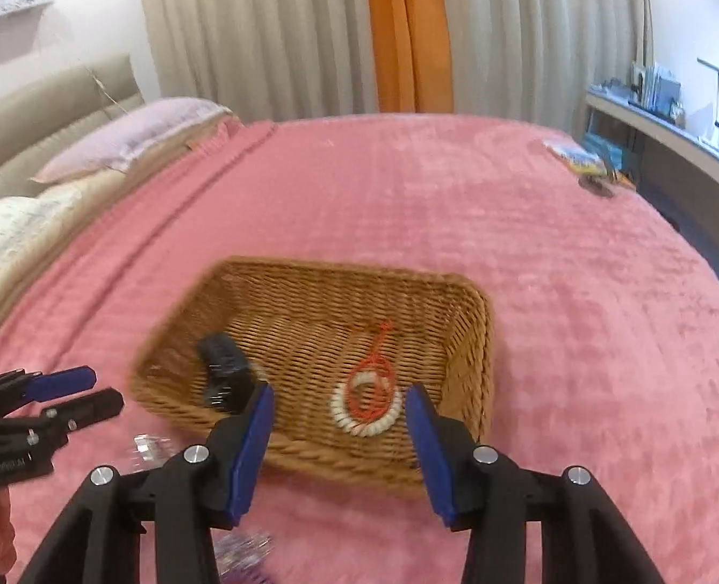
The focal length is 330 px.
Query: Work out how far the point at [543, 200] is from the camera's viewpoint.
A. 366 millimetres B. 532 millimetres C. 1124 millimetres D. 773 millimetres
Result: B
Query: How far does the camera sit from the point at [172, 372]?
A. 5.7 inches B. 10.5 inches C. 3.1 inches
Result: B
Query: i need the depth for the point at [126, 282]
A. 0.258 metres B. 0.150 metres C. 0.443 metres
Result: C
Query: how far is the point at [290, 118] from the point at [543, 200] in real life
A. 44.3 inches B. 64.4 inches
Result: B
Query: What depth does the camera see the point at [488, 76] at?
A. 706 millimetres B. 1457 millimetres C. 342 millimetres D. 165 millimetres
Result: B
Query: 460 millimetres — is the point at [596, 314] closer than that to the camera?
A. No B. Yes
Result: B
